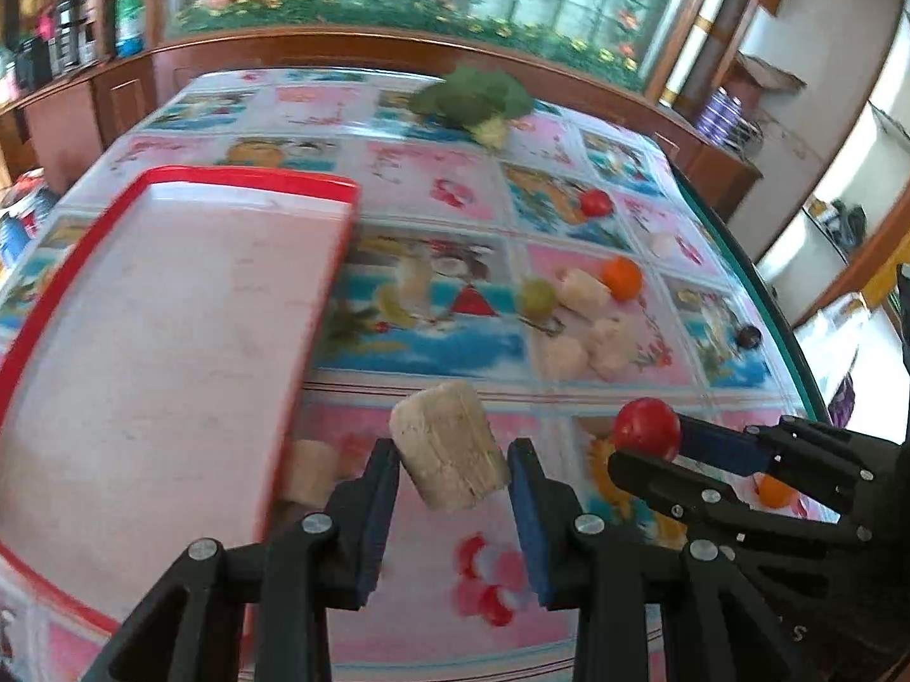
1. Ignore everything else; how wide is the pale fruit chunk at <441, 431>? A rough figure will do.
0.03 m.
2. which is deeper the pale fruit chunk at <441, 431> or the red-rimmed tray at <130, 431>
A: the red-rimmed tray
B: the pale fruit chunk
A
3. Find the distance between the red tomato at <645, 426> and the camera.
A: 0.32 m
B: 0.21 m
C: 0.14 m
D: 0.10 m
C
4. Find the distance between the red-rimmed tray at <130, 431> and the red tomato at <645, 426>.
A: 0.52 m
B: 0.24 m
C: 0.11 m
B
